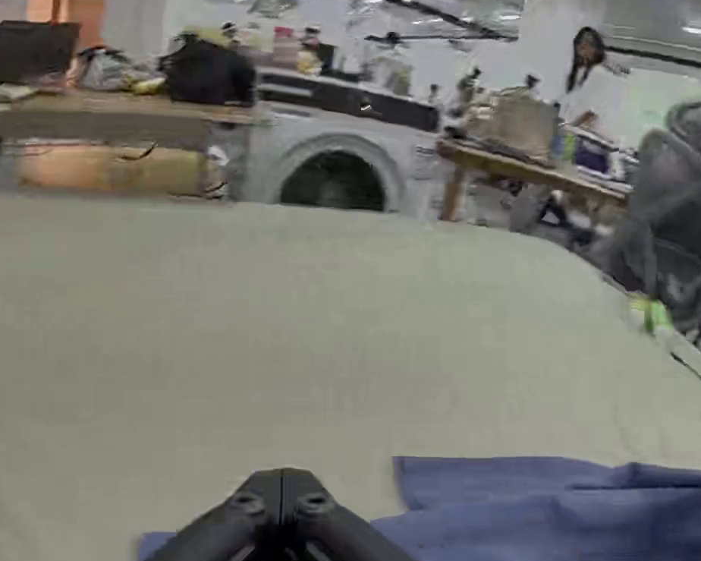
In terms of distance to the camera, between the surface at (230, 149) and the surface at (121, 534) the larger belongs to the surface at (230, 149).
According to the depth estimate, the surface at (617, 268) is one hundred twenty-four centimetres from the camera.
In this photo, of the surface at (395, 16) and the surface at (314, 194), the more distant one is the surface at (395, 16).
